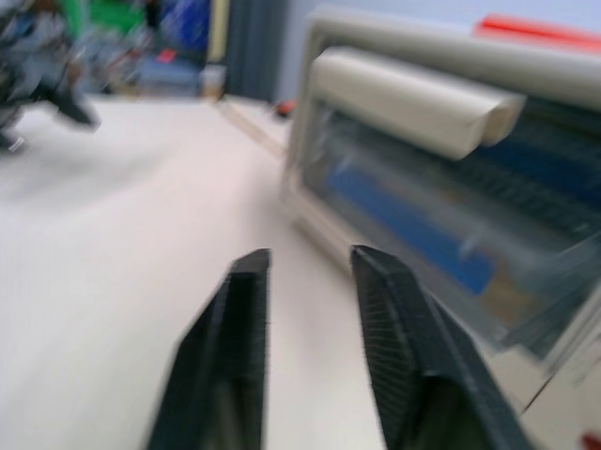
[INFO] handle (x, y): 412,97
